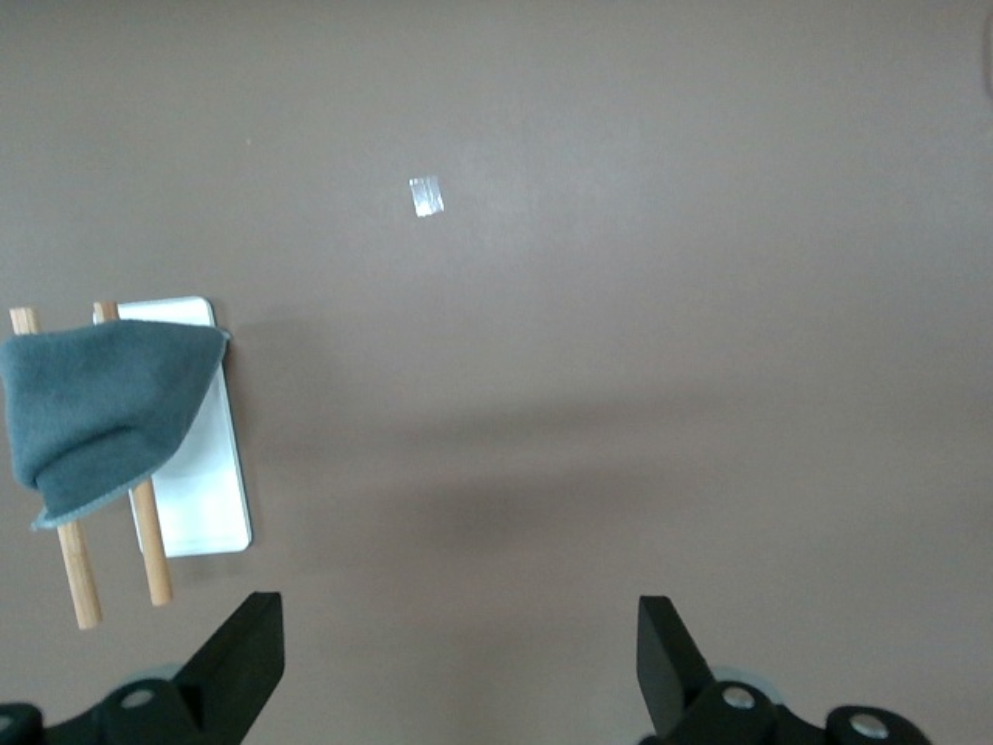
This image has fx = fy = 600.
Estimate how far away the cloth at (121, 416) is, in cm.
45.4
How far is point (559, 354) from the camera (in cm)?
54.7
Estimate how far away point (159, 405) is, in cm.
45.0
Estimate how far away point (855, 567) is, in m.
0.571
